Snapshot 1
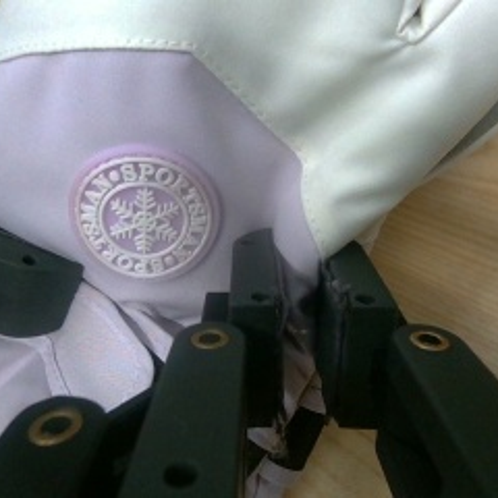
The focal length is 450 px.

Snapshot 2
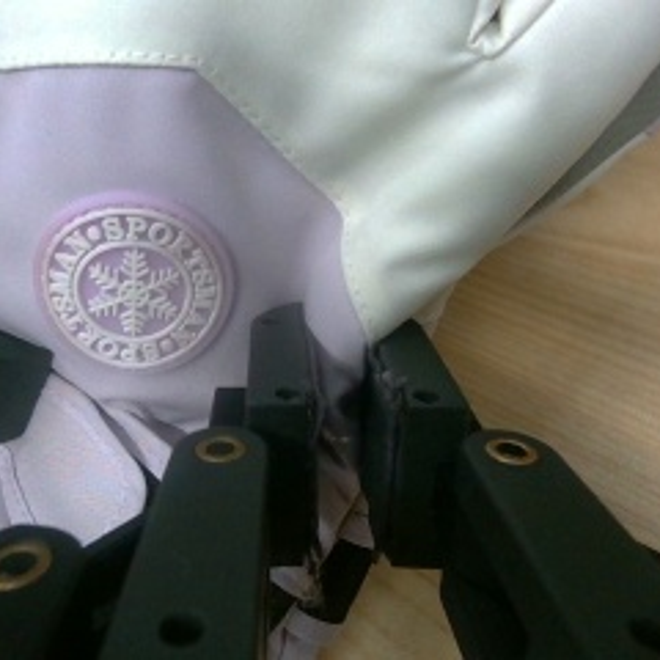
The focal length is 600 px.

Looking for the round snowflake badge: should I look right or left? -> left
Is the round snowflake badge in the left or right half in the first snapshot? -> left
